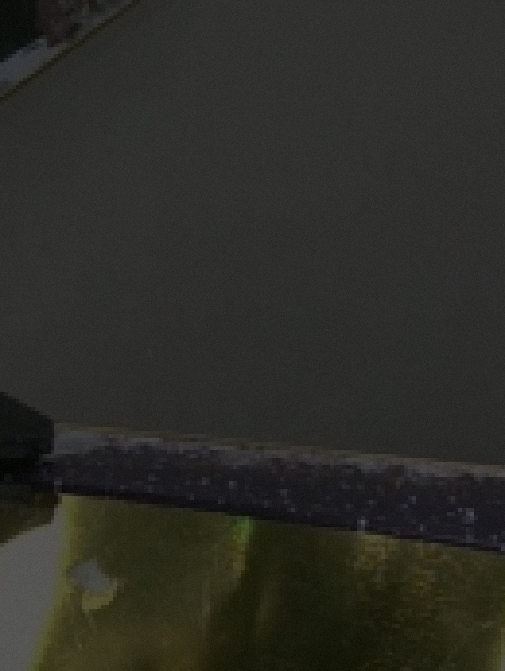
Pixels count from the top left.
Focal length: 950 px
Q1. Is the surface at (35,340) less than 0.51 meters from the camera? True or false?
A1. true

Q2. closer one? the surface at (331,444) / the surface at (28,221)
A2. surface at (331,444)

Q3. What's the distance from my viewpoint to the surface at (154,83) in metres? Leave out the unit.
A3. 0.404

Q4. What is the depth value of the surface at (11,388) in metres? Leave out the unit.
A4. 0.342

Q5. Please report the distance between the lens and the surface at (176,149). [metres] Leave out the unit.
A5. 0.385

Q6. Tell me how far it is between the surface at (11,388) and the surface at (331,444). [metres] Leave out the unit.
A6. 0.119

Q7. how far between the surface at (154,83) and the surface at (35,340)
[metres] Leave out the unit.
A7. 0.124

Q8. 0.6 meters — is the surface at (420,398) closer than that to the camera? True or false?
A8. true

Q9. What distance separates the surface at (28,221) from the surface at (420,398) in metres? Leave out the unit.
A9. 0.170

